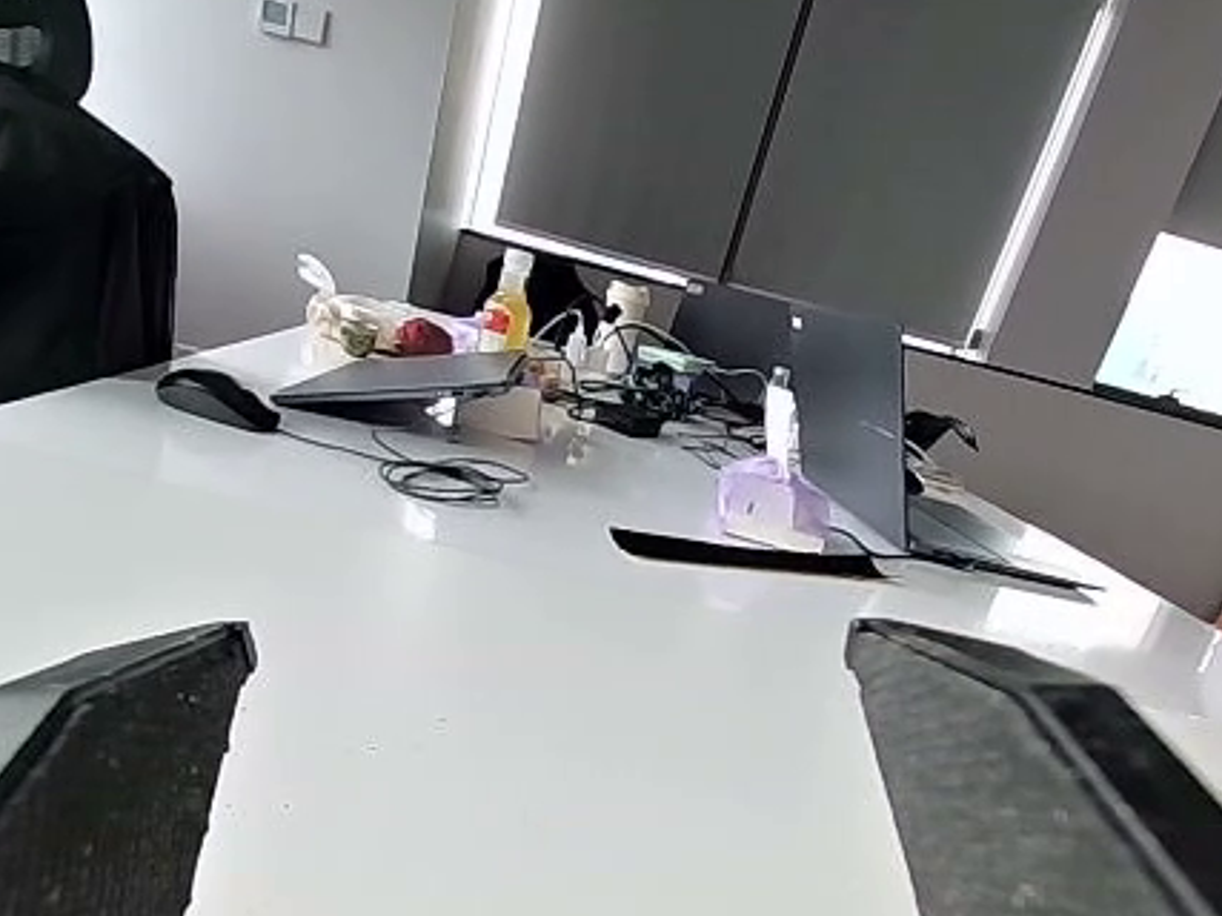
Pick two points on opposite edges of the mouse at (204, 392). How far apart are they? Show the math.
Real size ≈ 10.1 cm
Edge pixels: (162, 380), (280, 415)
Size in the image = sqrt((280 - 162)^2 + (415 - 380)^2) = 123 px
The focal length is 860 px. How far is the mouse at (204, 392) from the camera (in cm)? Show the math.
Depth = focal length * real size / size in the image = 860 * 10.1 / 123 = 70.6 cm
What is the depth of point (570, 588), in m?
0.57
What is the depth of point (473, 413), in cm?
95.3
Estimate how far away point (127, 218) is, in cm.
76.8
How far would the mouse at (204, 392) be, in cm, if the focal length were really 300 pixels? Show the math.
Depth = focal length * real size / size in the image = 300 * 10.1 / 123 = 24.6 cm
